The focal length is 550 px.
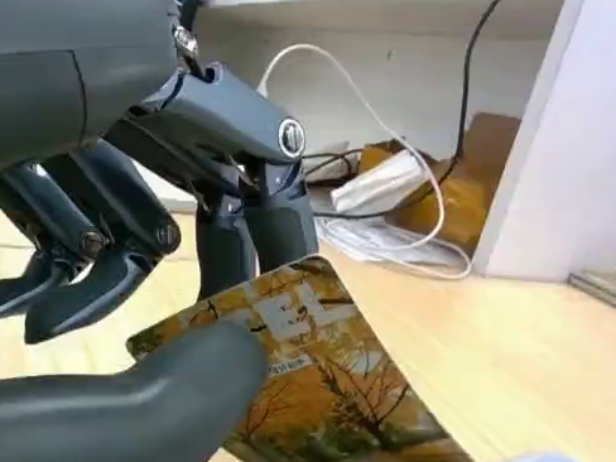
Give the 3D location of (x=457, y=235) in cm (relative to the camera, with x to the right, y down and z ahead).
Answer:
(14.5, 0.5, 55.9)

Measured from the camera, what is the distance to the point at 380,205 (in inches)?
23.69

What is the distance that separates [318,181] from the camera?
2.378 feet

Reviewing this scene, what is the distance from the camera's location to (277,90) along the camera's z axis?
129.3 centimetres

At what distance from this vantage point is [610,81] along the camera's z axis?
47.8 centimetres

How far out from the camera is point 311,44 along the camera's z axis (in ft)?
3.89

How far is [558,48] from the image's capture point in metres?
0.45

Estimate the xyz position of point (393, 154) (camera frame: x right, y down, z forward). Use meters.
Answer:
(0.097, -0.089, 0.660)

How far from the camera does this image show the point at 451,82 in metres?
0.86

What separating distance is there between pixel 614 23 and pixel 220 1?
34.58 inches

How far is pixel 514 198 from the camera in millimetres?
470

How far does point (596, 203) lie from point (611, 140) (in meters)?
0.06

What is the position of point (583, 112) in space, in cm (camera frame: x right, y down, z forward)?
(22.3, -9.6, 47.7)

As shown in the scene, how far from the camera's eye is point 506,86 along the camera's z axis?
769mm
